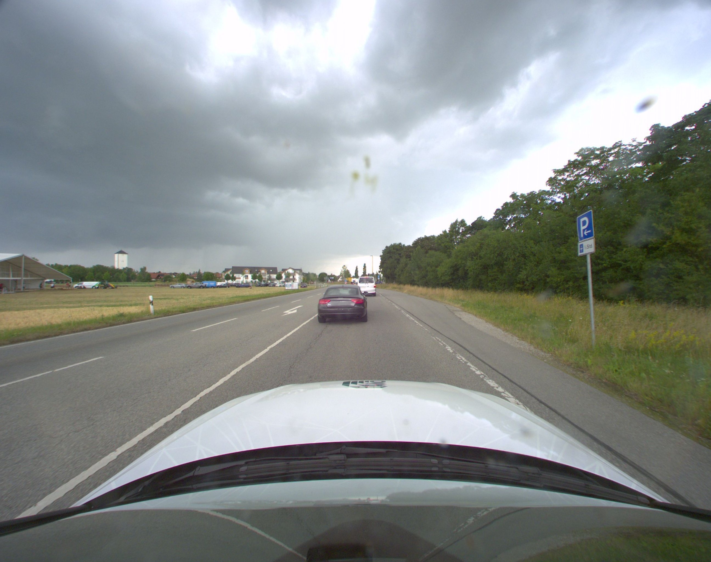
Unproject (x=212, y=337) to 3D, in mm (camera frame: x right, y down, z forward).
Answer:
(-4242, 1635, 7616)

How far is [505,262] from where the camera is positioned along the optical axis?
20769 millimetres

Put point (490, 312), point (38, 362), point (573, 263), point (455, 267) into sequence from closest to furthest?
point (38, 362)
point (490, 312)
point (573, 263)
point (455, 267)

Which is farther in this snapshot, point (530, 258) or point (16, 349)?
point (530, 258)

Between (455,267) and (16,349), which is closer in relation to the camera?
(16,349)

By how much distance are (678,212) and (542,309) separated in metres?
6.07

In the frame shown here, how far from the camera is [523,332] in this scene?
7.55m

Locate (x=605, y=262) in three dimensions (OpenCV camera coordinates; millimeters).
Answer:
(12517, -843, 13593)

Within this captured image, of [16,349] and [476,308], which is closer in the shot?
[16,349]

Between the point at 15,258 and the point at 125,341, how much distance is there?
77.9 meters

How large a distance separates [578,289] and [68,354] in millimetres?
21270

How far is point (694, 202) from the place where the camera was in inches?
409

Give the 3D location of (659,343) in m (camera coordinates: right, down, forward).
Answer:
(6.21, 1.32, 5.52)

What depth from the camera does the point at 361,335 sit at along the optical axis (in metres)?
7.39

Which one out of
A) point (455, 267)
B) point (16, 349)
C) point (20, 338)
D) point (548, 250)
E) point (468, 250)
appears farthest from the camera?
point (455, 267)

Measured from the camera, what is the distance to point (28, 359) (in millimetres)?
5693

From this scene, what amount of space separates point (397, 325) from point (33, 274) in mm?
96755

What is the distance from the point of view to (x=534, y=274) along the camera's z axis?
59.4ft

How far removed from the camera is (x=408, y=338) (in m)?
6.94

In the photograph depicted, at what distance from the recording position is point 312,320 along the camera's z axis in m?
10.5

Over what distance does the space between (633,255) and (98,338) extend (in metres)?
20.7

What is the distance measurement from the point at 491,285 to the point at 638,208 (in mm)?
11588

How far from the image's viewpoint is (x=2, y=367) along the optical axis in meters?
5.20
